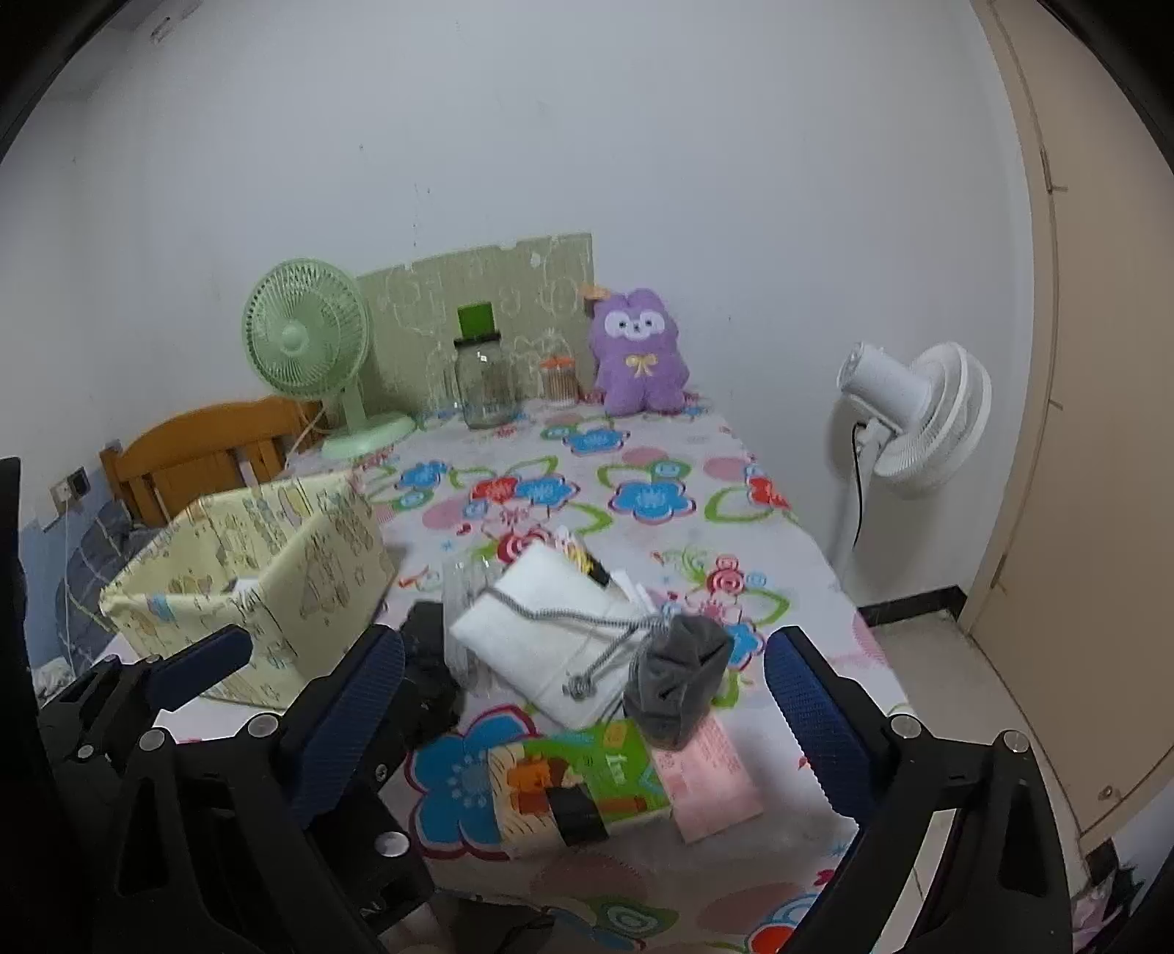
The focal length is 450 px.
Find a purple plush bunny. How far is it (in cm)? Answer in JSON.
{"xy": [633, 332], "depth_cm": 63.8}
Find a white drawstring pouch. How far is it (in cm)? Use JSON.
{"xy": [536, 657], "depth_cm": 21.5}
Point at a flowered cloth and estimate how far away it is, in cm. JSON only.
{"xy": [670, 501], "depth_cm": 41.8}
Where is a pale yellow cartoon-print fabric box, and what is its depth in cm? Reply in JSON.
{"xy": [307, 558], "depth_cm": 23.4}
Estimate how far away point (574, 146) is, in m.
0.578
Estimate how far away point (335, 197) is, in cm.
59.9
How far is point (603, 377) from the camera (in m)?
0.658
